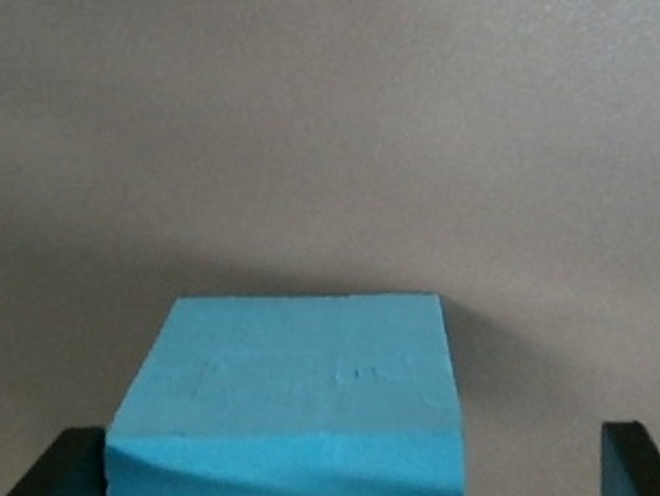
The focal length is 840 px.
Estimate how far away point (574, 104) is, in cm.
19.0
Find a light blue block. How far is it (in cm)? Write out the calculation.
Pixel: (285, 449)
Endpoints: (106, 470), (462, 470)
Span in the image = 462 - 106 = 356 px
True span: about 6.0 cm
Distance = focal length * true span / span in the image = 840 * 6.0 / 356 = 14.2 cm
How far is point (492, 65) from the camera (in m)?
0.19
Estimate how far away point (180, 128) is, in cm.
18.5
